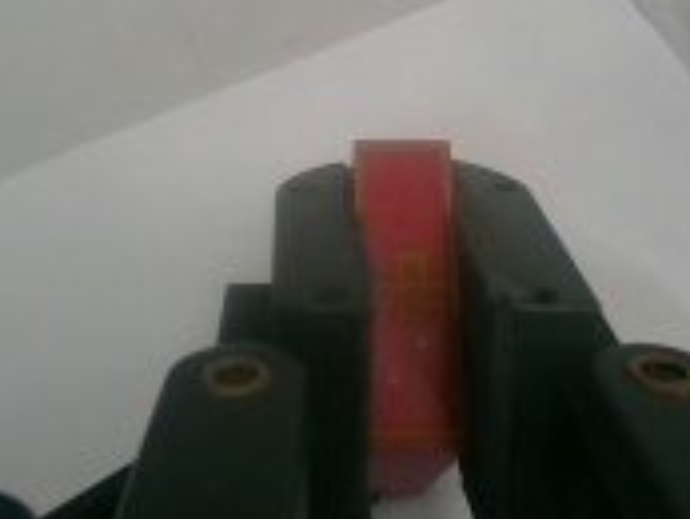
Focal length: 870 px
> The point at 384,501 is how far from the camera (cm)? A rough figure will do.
12
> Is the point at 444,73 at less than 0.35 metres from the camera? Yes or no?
Yes.
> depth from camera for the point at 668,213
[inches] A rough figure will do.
5
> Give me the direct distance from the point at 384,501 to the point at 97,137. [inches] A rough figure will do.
3
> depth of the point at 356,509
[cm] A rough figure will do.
8
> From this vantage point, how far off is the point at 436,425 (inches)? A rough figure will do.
3
